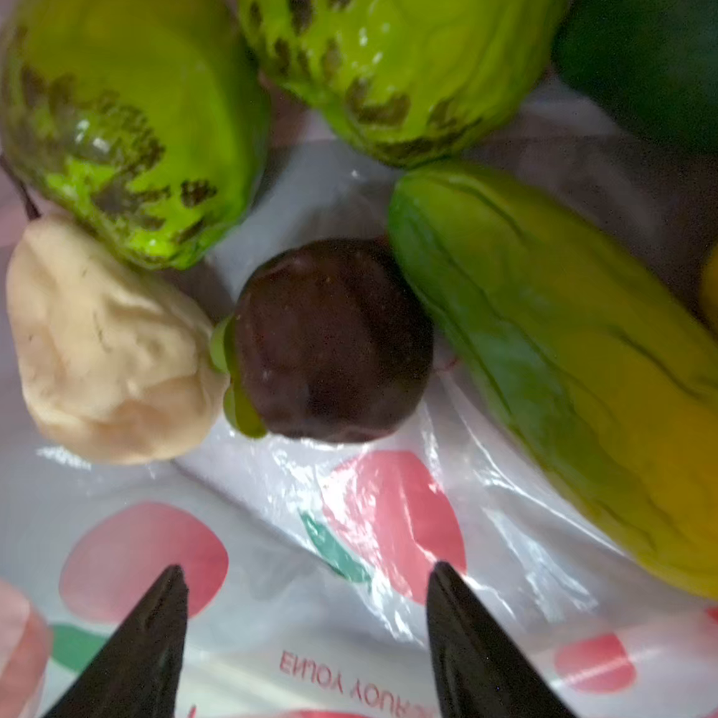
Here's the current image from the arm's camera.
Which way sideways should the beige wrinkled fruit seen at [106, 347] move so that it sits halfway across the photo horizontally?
right

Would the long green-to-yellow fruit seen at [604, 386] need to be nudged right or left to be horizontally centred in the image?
left

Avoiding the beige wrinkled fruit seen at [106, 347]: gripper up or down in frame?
down

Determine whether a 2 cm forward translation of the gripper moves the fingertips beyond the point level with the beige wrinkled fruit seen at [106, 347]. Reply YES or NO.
NO

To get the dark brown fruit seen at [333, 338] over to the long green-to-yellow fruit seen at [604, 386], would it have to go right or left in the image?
right

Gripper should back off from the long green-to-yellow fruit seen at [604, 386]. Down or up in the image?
down

